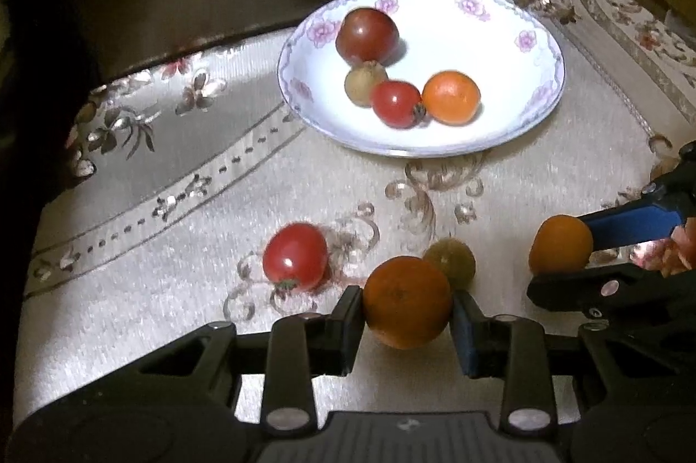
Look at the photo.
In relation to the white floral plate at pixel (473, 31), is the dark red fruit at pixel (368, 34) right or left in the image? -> left
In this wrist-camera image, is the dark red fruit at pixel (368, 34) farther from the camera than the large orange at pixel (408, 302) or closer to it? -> farther
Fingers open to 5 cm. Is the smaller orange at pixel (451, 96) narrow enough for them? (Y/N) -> Y
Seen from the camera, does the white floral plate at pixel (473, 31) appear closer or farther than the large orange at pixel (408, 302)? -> farther
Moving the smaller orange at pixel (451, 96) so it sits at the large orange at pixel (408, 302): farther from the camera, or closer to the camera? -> closer
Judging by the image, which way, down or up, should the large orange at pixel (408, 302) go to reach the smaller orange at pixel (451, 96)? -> up
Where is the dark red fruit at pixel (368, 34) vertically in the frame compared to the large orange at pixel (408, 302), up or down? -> up
